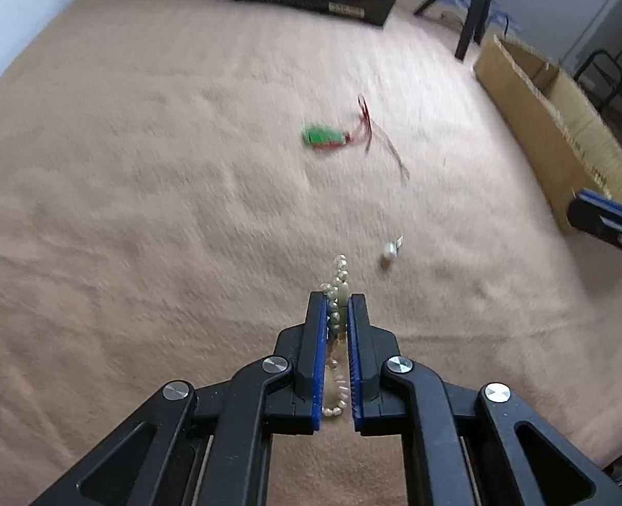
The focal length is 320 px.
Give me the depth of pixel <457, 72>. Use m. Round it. Maybe 0.32 m.
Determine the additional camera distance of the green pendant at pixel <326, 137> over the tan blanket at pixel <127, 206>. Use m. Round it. That's about 0.05 m.
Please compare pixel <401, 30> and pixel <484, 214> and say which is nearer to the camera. Pixel <484, 214> is in front.
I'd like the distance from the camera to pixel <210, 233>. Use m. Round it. 0.18 m from the camera.
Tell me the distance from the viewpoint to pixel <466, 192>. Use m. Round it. 0.23 m from the camera.
